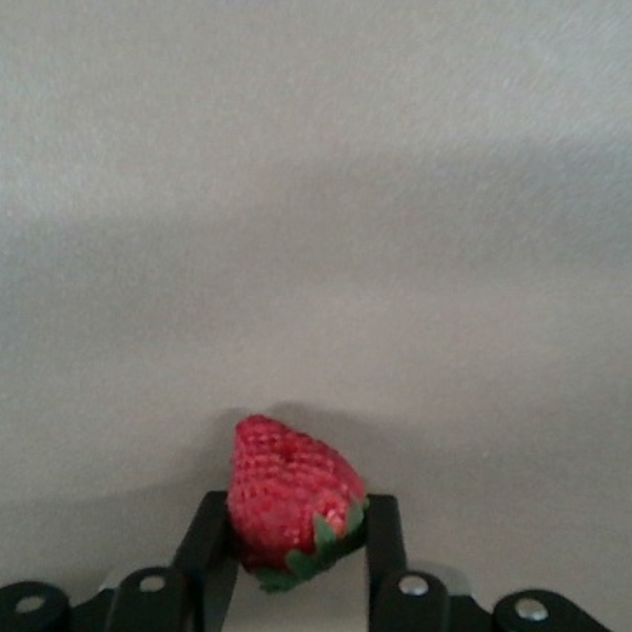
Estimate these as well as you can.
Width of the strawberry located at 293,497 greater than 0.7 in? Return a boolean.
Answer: true
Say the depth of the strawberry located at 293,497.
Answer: approx. 5.6 in
